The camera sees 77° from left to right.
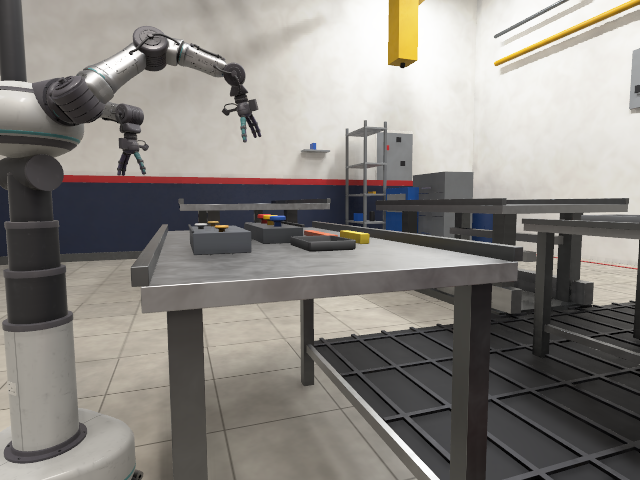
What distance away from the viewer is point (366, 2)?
25.304 feet

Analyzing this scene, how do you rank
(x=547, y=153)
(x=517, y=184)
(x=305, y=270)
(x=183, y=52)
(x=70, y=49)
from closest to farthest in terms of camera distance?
(x=305, y=270) < (x=183, y=52) < (x=70, y=49) < (x=547, y=153) < (x=517, y=184)

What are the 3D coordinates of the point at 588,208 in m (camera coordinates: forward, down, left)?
(3.069, -0.239, -2.034)

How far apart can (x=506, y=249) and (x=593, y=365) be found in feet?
6.02

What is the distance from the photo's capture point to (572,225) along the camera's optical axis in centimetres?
199.3

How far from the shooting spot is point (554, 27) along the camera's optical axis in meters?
6.82

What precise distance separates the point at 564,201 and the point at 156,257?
12.745ft

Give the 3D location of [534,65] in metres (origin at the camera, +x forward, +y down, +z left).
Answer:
(7.225, -3.113, -3.826)

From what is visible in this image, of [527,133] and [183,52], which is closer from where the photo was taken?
[183,52]

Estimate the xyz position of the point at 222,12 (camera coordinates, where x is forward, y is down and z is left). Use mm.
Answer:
(6877, -3862, 1655)

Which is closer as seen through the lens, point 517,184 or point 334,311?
point 334,311

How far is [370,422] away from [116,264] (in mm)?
5770

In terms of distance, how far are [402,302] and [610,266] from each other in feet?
12.73

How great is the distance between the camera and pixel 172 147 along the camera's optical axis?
679.2 cm

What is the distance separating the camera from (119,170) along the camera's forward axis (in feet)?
4.15

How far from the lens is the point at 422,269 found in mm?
743

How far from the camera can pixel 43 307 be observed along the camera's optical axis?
1018 mm

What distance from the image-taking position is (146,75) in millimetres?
6573

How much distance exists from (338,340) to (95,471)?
170.8 centimetres

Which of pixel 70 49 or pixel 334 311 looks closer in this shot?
pixel 334 311

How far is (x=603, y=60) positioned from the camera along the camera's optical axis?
6066 mm

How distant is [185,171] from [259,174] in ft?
4.16

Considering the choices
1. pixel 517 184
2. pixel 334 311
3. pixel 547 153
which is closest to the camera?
pixel 334 311
